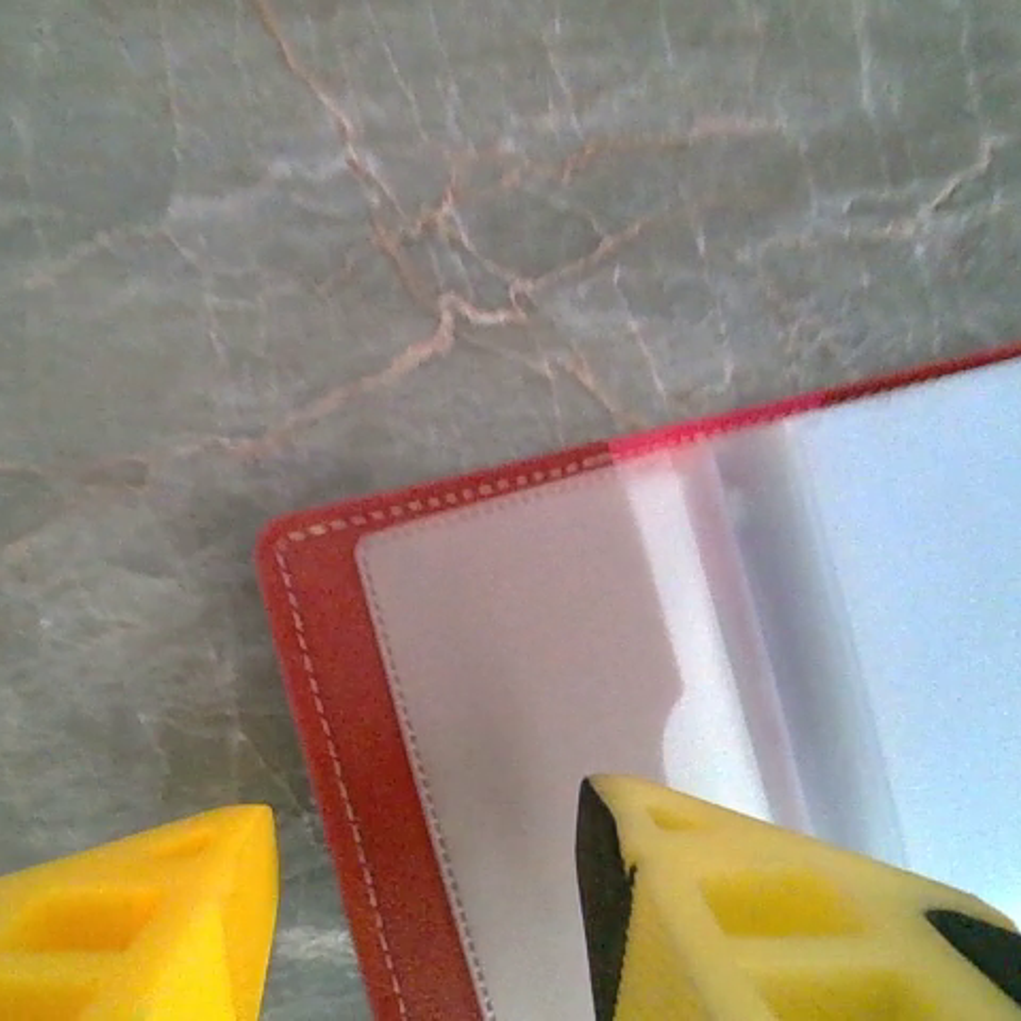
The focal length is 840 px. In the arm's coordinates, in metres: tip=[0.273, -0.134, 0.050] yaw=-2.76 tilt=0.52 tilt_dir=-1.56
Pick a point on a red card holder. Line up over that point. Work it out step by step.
Red card holder: pixel (398, 888)
Going straight down, the gripper lands at: (383, 750)
Offset right in the image ~ 0.002 m
Offset up in the image ~ -0.021 m
Image right, in the arm's axes = (cos(yaw), sin(yaw)) = (cos(-2.76), sin(-2.76)) = (-0.928, -0.372)
Image up, in the arm's axes = (-sin(yaw), cos(yaw)) = (0.372, -0.928)
Move = offset right * image right + offset up * image up = 0.002 * (-0.928, -0.372) + (-0.021) * (0.372, -0.928) = (-0.010, 0.019) m
New position = tip + move = (0.273, -0.134) + (-0.010, 0.019) = (0.263, -0.115) m
Distance to move = sqrt((-0.010)**2 + 0.019**2) = 0.021 m
Lined up before moving (within 0.02 m)? 0.021 >= 0.02, so no
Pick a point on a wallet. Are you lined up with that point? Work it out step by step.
Wallet: pixel (815, 611)
Going straight down, the gripper lands at: (383, 750)
Offset right in the image ~ 0.073 m
Offset up in the image ~ 0.018 m
Image right, in the arm's axes = (cos(yaw), sin(yaw)) = (cos(-2.76), sin(-2.76)) = (-0.928, -0.372)
Image up, in the arm's axes = (-sin(yaw), cos(yaw)) = (0.372, -0.928)
Move = offset right * image right + offset up * image up = 0.073 * (-0.928, -0.372) + 0.018 * (0.372, -0.928) = (-0.061, -0.044) m
New position = tip + move = (0.273, -0.134) + (-0.061, -0.044) = (0.212, -0.178) m
Distance to move = sqrt((-0.061)**2 + (-0.044)**2) = 0.075 m
Lined up (within 0.02 m)? 0.075 >= 0.02, so no
